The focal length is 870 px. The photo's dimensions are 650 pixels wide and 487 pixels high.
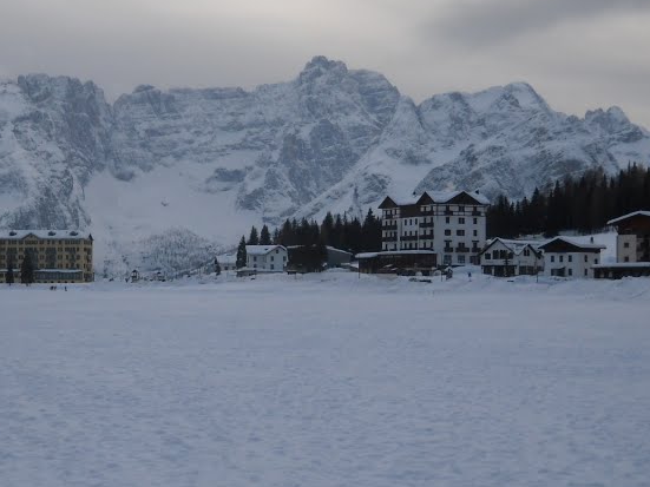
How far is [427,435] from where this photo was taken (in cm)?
1646

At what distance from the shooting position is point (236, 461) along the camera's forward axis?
14.2m

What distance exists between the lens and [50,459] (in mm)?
14029

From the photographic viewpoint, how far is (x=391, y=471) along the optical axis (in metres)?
13.7

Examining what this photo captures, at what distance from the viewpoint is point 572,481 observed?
525 inches

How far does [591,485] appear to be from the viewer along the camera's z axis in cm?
1315

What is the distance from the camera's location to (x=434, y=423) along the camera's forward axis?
17.6 meters
